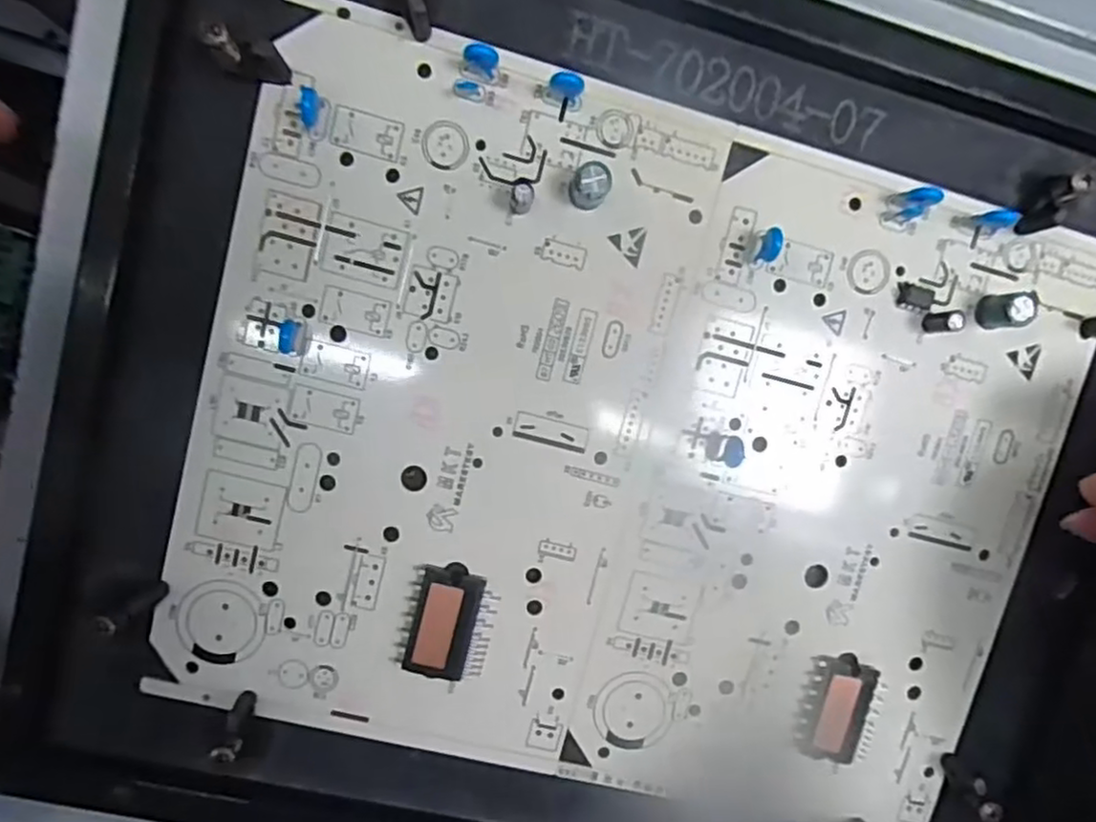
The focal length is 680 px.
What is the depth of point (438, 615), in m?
0.204
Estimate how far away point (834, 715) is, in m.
0.219
